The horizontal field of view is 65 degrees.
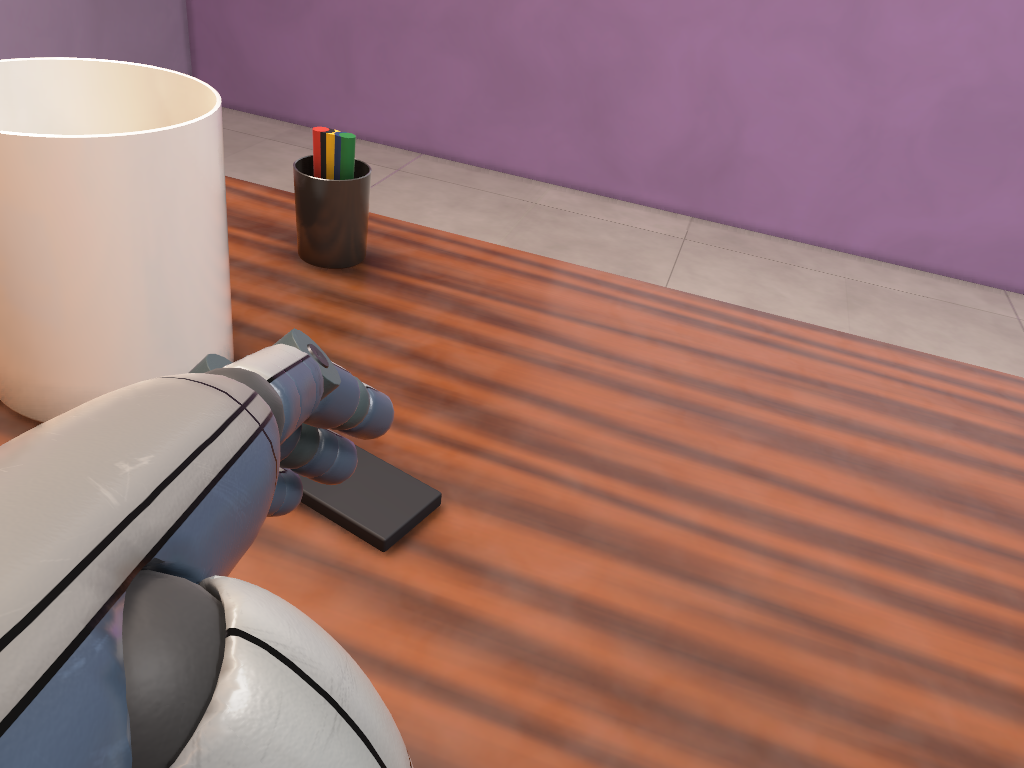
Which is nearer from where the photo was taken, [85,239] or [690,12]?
[85,239]

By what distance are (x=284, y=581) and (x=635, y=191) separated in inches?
119.67

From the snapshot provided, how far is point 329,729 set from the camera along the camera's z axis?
0.08 m

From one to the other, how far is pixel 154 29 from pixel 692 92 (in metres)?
2.24

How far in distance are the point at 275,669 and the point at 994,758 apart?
49.1cm

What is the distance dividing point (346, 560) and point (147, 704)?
0.44 metres

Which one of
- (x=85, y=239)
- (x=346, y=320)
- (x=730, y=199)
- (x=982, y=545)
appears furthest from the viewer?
(x=730, y=199)

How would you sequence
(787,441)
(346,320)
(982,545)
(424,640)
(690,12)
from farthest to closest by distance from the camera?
(690,12), (346,320), (787,441), (982,545), (424,640)

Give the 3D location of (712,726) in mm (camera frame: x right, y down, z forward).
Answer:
(108, 184, 431)

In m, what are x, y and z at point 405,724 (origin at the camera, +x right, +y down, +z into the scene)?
(-0.054, 0.173, 0.409)

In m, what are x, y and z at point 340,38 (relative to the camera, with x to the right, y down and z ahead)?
(-0.720, -1.450, 3.371)

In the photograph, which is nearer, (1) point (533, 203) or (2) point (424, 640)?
(2) point (424, 640)

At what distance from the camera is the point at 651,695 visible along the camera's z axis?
1.451 ft

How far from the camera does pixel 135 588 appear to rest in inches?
3.06

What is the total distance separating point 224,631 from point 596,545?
47.0 cm

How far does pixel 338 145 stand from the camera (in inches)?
30.42

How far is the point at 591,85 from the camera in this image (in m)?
3.15

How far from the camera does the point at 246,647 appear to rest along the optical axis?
78mm

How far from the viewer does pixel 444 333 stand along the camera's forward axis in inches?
29.18

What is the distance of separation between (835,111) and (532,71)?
1.16m

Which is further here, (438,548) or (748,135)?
(748,135)

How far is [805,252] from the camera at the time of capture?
311.7 centimetres

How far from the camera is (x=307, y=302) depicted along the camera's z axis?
2.483ft
